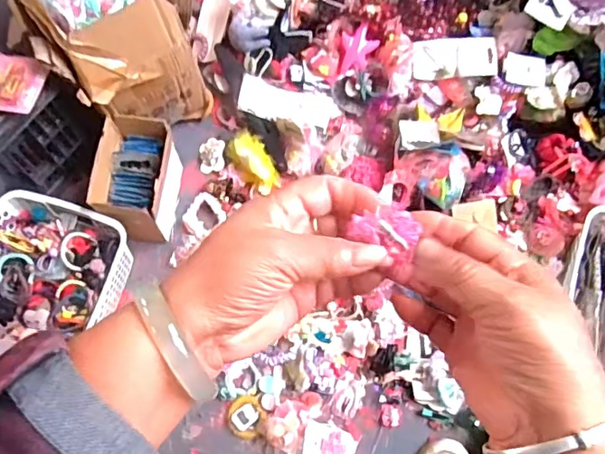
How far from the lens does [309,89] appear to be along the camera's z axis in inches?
35.54

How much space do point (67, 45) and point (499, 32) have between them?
0.642 metres

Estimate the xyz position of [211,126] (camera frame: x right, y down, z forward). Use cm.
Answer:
(-15.4, -16.6, 91.5)

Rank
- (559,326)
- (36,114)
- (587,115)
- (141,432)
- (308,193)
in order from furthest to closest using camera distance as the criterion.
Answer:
(587,115) → (36,114) → (308,193) → (141,432) → (559,326)

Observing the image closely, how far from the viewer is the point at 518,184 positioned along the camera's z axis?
869 millimetres

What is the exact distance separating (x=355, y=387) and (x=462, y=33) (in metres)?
0.606

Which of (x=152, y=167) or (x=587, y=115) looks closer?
(x=152, y=167)

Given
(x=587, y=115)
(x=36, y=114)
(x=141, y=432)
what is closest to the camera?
(x=141, y=432)

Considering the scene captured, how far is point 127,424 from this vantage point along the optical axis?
0.808ft

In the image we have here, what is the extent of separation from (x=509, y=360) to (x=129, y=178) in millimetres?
659

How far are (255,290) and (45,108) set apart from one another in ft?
1.933

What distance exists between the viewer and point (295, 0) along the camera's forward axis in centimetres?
91.6

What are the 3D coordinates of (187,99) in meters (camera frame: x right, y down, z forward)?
(-0.178, -0.194, 0.847)

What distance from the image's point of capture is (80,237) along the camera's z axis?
74.8cm

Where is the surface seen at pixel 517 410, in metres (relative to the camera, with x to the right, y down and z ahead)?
(0.101, 0.086, 0.238)

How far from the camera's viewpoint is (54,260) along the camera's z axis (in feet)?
2.455

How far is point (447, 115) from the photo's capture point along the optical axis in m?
0.844

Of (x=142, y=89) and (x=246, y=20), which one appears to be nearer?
(x=142, y=89)

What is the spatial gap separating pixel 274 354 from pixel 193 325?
19.44 inches

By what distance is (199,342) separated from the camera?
26.2cm

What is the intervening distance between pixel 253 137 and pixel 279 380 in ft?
1.267

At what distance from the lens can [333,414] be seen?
73.6 centimetres

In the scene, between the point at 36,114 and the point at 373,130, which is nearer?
the point at 36,114
